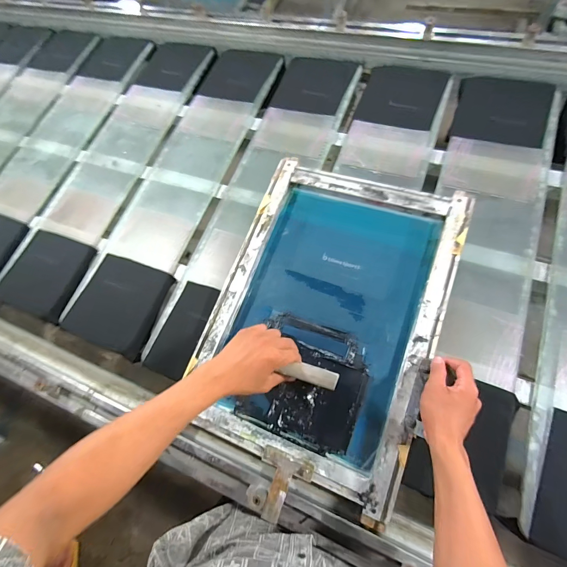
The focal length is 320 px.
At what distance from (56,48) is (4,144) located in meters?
0.437

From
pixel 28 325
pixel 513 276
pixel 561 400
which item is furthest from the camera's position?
pixel 28 325

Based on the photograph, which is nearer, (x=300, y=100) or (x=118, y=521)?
(x=300, y=100)

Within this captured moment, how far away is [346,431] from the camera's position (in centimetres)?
52.1

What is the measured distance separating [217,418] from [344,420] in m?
0.213

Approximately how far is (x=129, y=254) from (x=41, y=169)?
0.396m

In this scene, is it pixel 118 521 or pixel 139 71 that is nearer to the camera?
pixel 139 71

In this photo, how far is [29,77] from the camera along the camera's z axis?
1.018 m

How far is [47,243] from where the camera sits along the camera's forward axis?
76.9 cm

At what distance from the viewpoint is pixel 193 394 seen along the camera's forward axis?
0.383 meters

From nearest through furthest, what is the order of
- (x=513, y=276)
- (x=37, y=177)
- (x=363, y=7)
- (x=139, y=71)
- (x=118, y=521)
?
(x=513, y=276) < (x=37, y=177) < (x=139, y=71) < (x=118, y=521) < (x=363, y=7)

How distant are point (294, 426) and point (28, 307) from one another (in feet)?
2.098

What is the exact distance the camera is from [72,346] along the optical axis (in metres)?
1.483

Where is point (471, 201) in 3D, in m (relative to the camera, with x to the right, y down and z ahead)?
(0.340, -0.148, 0.573)

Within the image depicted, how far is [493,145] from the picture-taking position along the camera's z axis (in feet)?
2.169

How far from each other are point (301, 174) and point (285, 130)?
0.612ft

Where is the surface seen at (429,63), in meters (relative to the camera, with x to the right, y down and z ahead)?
(0.363, -0.549, 0.790)

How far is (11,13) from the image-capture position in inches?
48.59

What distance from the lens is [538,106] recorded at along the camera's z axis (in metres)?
0.667

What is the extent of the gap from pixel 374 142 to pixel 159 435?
70.0 cm

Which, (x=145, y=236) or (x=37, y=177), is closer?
(x=145, y=236)

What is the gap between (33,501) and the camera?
0.281 m

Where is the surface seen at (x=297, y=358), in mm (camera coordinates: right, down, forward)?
(21, 109, 462)
